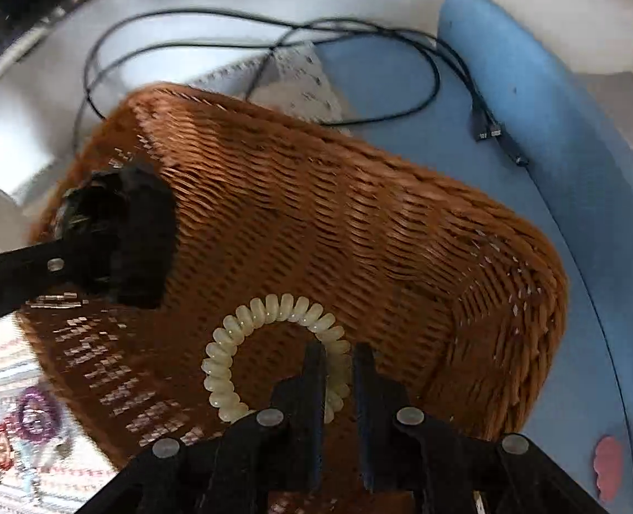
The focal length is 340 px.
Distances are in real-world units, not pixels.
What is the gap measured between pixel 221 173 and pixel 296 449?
0.188 meters

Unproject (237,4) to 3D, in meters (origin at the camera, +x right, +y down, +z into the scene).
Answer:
(-0.074, -0.226, 0.238)

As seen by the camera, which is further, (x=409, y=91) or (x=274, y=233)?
(x=409, y=91)

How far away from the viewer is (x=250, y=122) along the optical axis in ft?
0.561

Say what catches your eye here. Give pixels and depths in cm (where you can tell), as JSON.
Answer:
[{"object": "wristwatch", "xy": [130, 240], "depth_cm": 12.9}, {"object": "brown wicker basket", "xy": [395, 240], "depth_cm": 16.4}, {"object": "cream spiral bracelet", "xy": [251, 340]}]

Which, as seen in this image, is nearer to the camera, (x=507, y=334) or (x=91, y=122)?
(x=507, y=334)

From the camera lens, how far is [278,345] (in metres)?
0.178

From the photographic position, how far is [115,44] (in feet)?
0.757

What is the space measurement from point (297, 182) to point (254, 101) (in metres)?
0.132

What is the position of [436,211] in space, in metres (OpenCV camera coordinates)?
(0.051, -0.019, 0.139)

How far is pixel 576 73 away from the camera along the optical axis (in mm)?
372

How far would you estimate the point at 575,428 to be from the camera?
14.4 cm

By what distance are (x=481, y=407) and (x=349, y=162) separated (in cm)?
12.0

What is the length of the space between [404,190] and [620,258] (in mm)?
136

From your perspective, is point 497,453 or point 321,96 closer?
point 497,453

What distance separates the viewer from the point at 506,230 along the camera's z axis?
121 millimetres

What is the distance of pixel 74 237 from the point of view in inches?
4.60

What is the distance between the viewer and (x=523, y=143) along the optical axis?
20.0 centimetres
